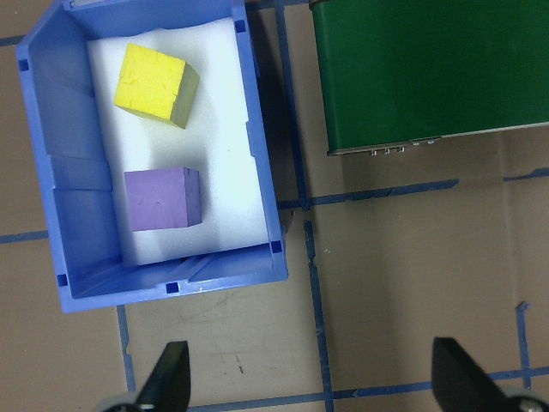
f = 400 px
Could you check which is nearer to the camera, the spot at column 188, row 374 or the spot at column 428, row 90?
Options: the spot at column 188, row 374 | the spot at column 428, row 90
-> the spot at column 188, row 374
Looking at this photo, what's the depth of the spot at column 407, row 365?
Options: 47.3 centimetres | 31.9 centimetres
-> 47.3 centimetres
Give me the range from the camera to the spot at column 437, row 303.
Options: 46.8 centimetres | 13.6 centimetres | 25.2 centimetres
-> 46.8 centimetres
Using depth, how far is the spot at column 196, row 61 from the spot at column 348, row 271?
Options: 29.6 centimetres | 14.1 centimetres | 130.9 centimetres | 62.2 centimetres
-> 29.6 centimetres
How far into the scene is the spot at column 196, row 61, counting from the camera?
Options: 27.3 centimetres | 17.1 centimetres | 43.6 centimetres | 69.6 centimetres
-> 43.6 centimetres
